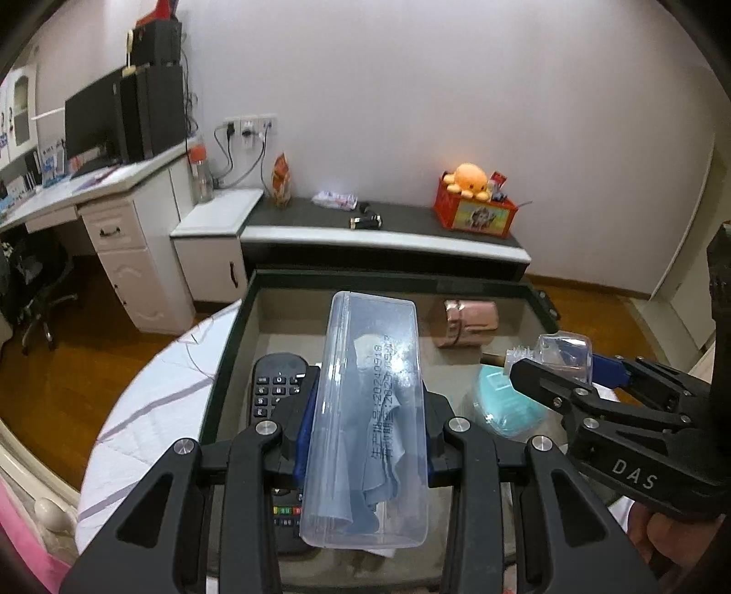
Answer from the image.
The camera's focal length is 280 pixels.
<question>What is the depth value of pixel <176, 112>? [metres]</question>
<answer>0.767 metres</answer>
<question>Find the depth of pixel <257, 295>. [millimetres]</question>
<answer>239 millimetres</answer>
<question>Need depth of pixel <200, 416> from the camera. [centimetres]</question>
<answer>18.7 centimetres</answer>
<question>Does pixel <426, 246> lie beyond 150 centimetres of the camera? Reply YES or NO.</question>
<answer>NO</answer>
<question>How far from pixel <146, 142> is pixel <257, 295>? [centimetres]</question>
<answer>98.7 centimetres</answer>
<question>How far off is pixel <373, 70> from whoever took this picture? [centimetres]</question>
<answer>84.4 centimetres</answer>
